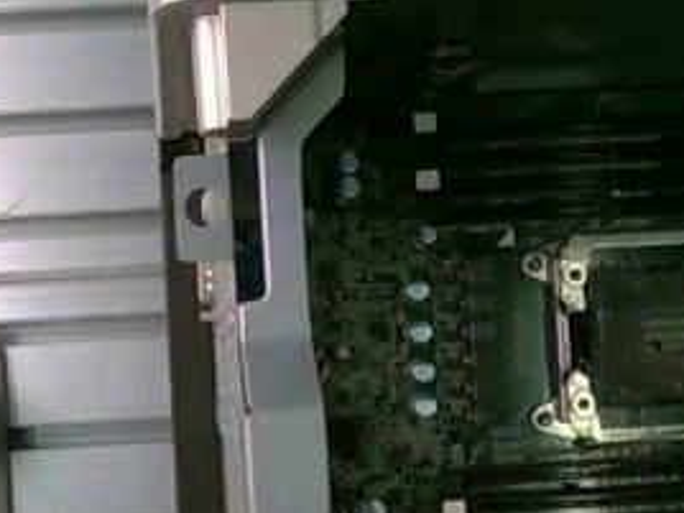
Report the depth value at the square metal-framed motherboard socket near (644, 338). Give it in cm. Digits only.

38.4

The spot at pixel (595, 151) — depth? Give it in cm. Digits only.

39.1

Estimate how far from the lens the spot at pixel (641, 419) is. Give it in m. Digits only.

0.381

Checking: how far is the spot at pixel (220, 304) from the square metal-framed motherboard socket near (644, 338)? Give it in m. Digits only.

0.180

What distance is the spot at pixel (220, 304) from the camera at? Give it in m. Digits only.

0.272

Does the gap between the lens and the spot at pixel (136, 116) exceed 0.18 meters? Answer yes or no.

yes

